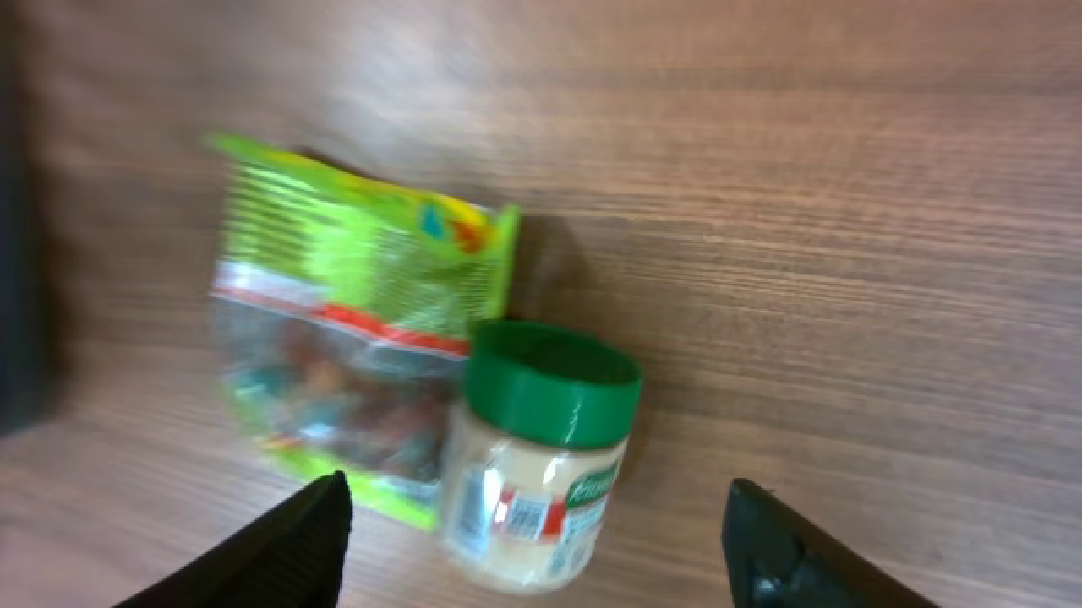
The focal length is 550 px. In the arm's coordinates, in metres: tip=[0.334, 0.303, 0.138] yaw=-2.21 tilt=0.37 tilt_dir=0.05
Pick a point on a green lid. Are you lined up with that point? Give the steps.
Green lid: at (553, 382)
Where the gripper would land: (608, 360)
Error right in the image ≈ -0.015 m
Error up in the image ≈ -0.004 m
Image right, in the arm's axes = (cos(yaw), sin(yaw)) = (cos(-2.21), sin(-2.21)) = (-0.597, -0.803)
Image up, in the arm's axes = (-sin(yaw), cos(yaw)) = (0.803, -0.597)
Move = error right * image right + error up * image up = -0.015 * (-0.597, -0.803) + (-0.004) * (0.803, -0.597) = (0.006, 0.014) m
Goal = tip + move = (0.334, 0.303) + (0.006, 0.014) = (0.340, 0.317) m
Length of the move = sqrt(0.006^2 + 0.014^2) = 0.015 m
Lined up (within 0.02 m)? 0.015 < 0.02, so yes
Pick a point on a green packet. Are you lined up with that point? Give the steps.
Green packet: at (362, 276)
Where the gripper would land: (608, 360)
Error right in the image ≈ -0.108 m
Error up in the image ≈ 0.024 m
Image right, in the arm's axes = (cos(yaw), sin(yaw)) = (cos(-2.21), sin(-2.21)) = (-0.597, -0.803)
Image up, in the arm's axes = (-sin(yaw), cos(yaw)) = (0.803, -0.597)
Move = error right * image right + error up * image up = -0.108 * (-0.597, -0.803) + 0.024 * (0.803, -0.597) = (0.084, 0.072) m
Goal = tip + move = (0.334, 0.303) + (0.084, 0.072) = (0.418, 0.375) m
Length of the move = sqrt(0.084^2 + 0.072^2) = 0.111 m
Lined up (within 0.02 m)? 0.111 >= 0.02, so no
